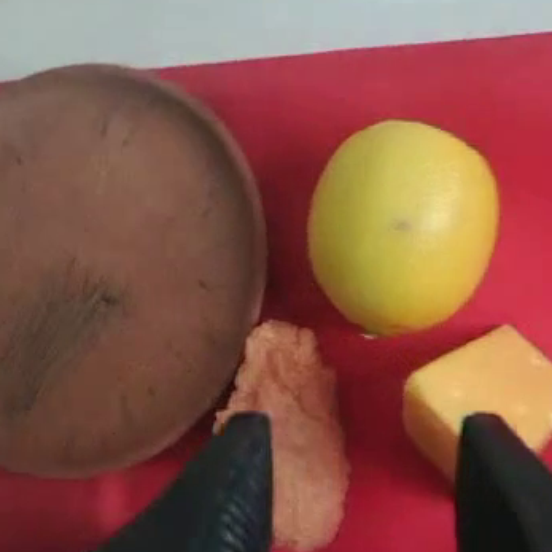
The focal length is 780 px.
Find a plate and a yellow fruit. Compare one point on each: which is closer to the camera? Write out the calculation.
Plate: pixel (70, 268), depth ~ 28.9 cm
Yellow fruit: pixel (406, 226), depth ~ 21.1 cm
Depths: 21.1 < 28.9
Closer: yellow fruit
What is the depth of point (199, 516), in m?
0.09
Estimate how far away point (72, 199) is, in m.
0.29
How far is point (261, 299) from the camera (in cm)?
26.1
